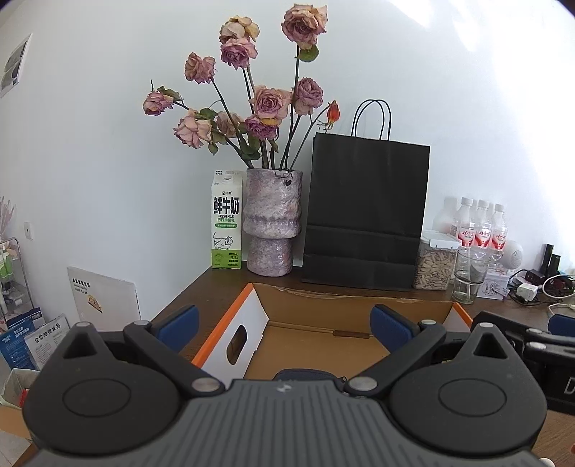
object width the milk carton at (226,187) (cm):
7
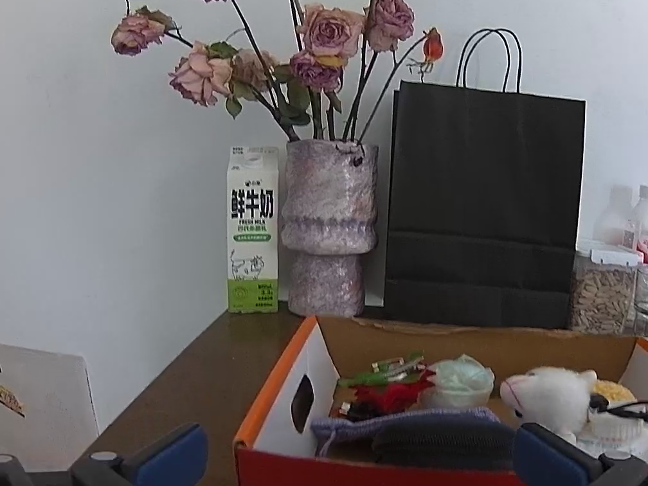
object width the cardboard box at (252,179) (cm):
7
